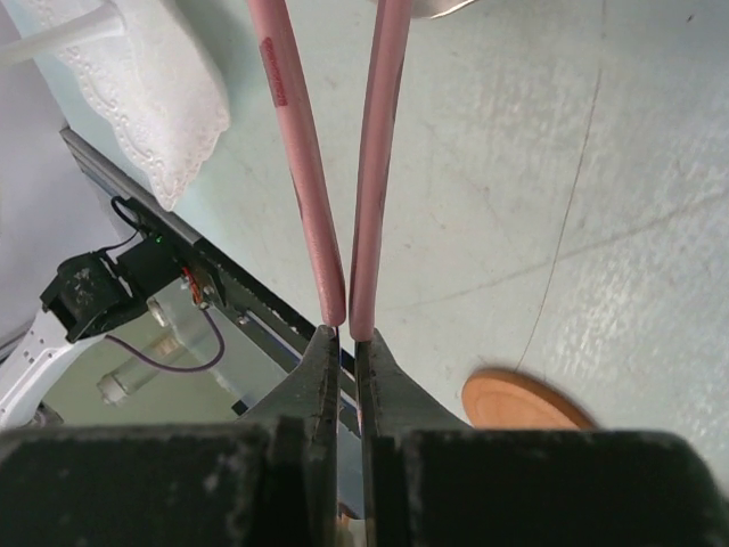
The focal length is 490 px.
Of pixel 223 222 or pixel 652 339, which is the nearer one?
pixel 652 339

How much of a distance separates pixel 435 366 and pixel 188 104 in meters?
0.246

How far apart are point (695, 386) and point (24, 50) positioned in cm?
41.1

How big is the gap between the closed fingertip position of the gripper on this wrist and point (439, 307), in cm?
13.2

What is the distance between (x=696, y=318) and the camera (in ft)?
0.543

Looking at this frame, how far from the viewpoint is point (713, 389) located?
177 millimetres

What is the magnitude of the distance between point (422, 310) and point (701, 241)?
158mm

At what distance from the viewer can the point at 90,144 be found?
0.647m

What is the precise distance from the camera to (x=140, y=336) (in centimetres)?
112.2

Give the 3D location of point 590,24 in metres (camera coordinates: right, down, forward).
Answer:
(0.062, -0.069, 0.136)

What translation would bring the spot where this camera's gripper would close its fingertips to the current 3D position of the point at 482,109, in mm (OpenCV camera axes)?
(47, -77, 28)

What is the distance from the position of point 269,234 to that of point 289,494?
0.347 meters

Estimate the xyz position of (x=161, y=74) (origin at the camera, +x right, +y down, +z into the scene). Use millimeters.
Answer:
(-146, -143, 347)

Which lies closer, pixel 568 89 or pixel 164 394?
pixel 568 89

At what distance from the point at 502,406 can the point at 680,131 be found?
0.180 m

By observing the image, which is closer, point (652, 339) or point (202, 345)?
point (652, 339)

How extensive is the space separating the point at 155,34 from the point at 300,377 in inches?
12.18

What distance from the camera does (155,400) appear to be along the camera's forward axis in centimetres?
145.8

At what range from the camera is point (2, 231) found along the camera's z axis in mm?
755

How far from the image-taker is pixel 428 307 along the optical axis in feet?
0.922

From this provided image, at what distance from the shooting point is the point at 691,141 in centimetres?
13.5

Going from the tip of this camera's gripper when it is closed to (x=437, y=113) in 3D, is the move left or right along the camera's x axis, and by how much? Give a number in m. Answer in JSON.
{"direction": "right", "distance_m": 0.033}

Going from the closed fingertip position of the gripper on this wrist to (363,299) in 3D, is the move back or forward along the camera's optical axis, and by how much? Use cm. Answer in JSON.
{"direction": "back", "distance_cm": 3.1}

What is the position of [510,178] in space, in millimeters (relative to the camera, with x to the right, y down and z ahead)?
(55, -36, 186)

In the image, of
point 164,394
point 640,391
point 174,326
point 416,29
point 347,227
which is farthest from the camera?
point 164,394

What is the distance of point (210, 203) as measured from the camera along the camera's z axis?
0.441 meters

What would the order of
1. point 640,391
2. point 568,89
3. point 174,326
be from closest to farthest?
1. point 568,89
2. point 640,391
3. point 174,326
